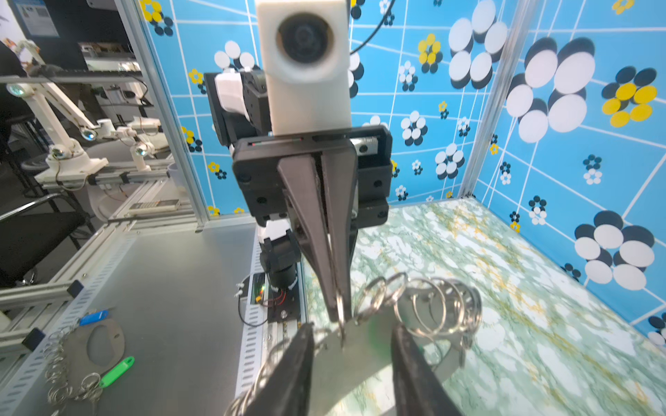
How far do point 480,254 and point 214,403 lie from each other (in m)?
0.705

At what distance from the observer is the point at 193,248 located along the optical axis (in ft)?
2.186

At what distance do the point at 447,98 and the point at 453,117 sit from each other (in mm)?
74

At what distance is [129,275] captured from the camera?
1.902ft

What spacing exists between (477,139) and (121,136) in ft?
4.508

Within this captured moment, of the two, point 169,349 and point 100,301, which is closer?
point 169,349

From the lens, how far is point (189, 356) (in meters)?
0.441

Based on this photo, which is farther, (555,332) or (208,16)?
(208,16)

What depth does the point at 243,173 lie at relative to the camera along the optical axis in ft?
0.443

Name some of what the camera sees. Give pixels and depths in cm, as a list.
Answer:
- green tag [117,372]: 41.2 cm

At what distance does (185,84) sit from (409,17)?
621mm

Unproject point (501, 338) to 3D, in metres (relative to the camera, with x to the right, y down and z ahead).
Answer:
(0.314, 0.273, 0.495)

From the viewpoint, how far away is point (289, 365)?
6.8 cm

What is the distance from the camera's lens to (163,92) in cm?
58.5

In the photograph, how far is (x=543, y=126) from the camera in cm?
71.6

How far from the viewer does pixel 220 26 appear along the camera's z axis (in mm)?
559

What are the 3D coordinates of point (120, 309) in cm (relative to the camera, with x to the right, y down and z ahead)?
(-50.8, 22.0, 51.0)

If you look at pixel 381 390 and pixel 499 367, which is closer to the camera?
pixel 381 390
